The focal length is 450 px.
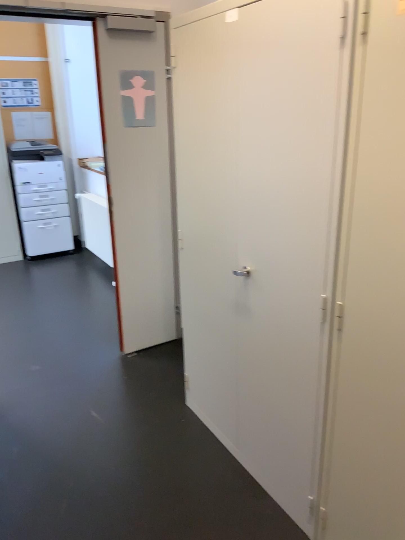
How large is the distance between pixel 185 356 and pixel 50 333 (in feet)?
4.57

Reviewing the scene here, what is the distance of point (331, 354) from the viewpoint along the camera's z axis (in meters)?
1.40

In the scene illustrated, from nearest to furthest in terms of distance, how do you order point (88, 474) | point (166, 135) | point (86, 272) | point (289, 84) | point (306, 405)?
point (289, 84) < point (306, 405) < point (88, 474) < point (166, 135) < point (86, 272)

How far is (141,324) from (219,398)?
1053 mm

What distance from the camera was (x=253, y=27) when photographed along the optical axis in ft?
4.65

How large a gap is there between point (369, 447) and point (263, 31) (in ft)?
4.23

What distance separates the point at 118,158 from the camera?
2.61 metres

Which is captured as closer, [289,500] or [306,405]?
[306,405]

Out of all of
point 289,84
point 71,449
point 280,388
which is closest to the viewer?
point 289,84

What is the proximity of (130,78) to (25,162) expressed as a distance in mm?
2686

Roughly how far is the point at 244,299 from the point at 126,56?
5.18 ft

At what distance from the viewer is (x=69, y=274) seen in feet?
14.7

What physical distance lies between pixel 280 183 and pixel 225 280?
0.54 meters

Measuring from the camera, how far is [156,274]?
3002mm

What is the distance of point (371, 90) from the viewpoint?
3.56ft

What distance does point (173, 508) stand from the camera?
6.01 ft

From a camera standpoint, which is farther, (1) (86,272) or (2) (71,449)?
(1) (86,272)

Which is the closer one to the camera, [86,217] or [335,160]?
[335,160]

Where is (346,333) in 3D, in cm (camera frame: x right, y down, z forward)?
(43, 20, 133)

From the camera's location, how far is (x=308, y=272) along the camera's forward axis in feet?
4.64

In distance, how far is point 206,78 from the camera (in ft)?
5.59

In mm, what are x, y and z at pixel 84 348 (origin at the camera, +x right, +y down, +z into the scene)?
(-804, 576, 3086)

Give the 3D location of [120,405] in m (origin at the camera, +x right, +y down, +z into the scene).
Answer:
(-0.45, 0.78, 2.48)
